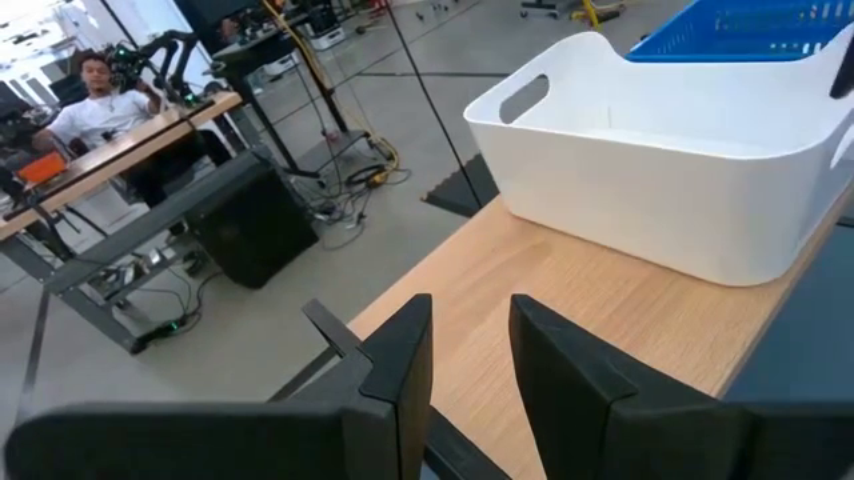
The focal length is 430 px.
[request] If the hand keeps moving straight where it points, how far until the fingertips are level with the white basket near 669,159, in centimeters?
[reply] 9.4 centimeters in the pointing direction.
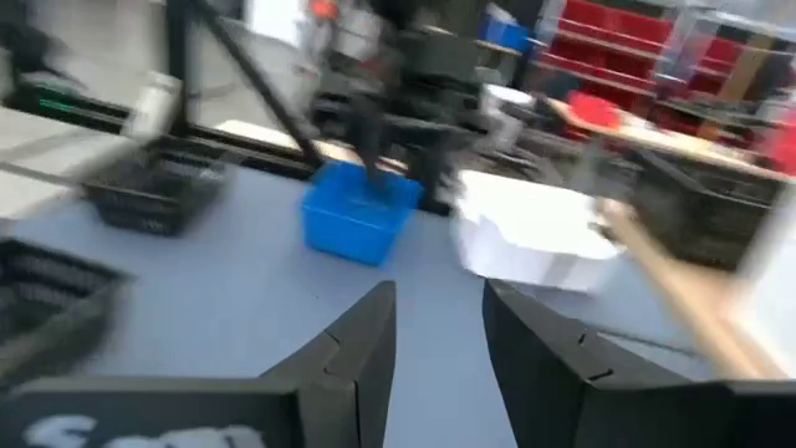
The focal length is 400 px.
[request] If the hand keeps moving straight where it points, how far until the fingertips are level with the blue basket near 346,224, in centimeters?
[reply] 30.2 centimeters in the pointing direction.
